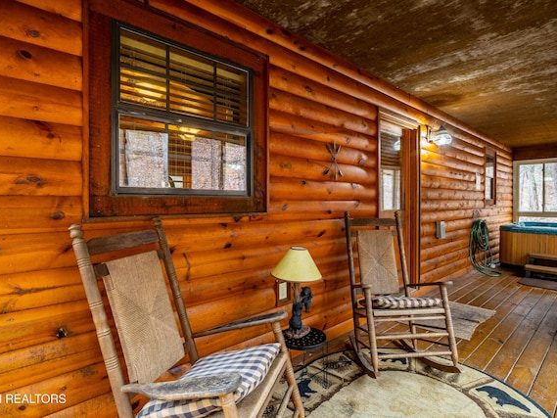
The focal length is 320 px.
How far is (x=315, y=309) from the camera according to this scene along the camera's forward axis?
8.90 feet

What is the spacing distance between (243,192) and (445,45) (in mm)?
2071

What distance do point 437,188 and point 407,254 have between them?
115cm

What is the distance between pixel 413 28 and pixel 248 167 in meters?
1.61

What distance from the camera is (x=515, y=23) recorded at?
2253 millimetres

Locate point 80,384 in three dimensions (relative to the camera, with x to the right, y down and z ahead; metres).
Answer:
(-0.91, 0.81, 1.52)

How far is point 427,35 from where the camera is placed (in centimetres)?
245

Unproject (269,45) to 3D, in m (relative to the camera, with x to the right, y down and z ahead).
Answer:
(-0.06, -1.18, 2.33)

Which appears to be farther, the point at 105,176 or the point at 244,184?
the point at 244,184

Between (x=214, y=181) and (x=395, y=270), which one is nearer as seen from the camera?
(x=214, y=181)

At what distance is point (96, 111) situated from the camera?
1540 millimetres

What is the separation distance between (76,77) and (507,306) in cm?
450

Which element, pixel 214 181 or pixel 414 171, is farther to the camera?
pixel 414 171

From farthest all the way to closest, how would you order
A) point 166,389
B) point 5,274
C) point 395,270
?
point 395,270
point 5,274
point 166,389

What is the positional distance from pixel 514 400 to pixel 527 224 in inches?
243

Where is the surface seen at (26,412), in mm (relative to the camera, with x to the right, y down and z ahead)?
(-1049, 850, 1389)

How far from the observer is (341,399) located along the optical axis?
1.97 metres

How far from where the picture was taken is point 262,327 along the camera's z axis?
2.30 m

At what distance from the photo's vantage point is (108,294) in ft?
4.57

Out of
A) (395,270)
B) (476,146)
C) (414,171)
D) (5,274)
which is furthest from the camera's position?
(476,146)

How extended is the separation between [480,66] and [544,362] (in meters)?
2.60

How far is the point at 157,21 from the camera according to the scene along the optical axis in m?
1.74

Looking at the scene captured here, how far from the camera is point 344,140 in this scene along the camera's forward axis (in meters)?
2.97
